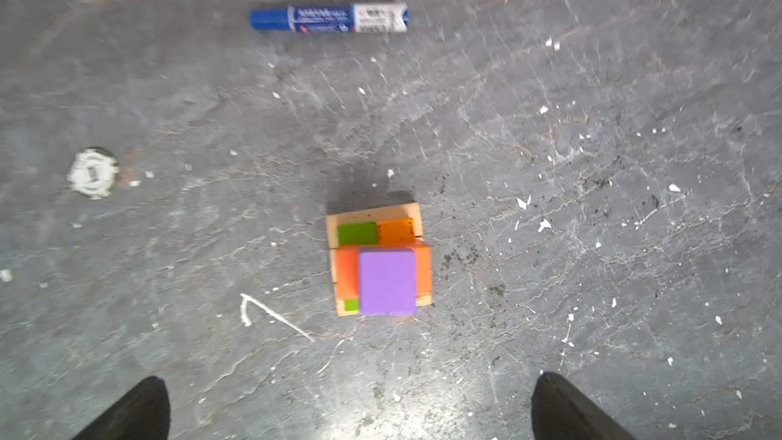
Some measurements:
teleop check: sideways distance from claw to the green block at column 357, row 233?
8 mm to the right.

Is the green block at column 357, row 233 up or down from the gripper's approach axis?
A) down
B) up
A) down

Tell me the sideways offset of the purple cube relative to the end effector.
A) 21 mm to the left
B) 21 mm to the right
B) 21 mm to the right

